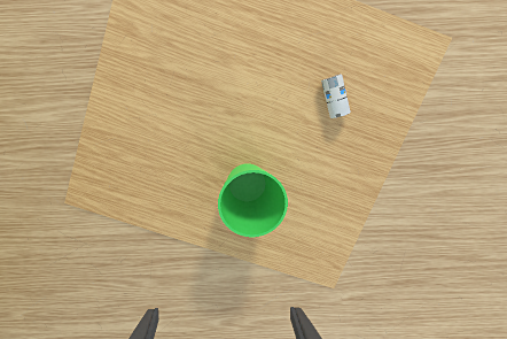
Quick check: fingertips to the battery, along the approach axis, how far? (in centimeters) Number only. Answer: 33.1
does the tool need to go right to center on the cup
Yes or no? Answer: Yes.
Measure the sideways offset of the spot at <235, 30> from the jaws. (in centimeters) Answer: right 1.6
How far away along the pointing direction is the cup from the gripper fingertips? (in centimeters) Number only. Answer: 35.0
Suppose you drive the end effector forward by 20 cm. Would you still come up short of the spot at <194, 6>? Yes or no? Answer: Yes.
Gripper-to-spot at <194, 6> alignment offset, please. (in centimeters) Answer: left 3.6; up 20.7
